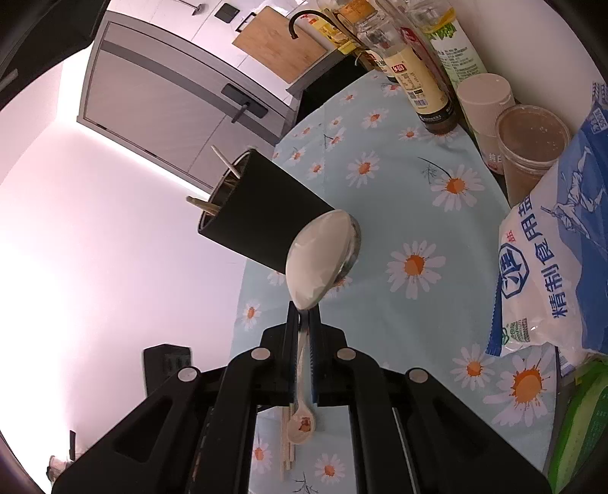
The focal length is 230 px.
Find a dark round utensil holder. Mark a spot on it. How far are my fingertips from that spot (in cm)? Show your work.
Where the fingertips would meet: at (303, 316), depth ≈ 12.9 cm
Dark round utensil holder: at (258, 222), depth ≈ 21.5 cm
Forward = object depth − fingertip depth = 21.5 − 12.9 = 8.6 cm
Right of the fingertips ≈ -4.1 cm
Down from the fingertips ≈ -6.5 cm
Distance = √(forward² + right² + down²) = √(8.6² + (-4.1)² + (-6.5)²) = 11.5 cm
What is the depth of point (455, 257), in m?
0.181
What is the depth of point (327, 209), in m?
0.270
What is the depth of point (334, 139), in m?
0.445
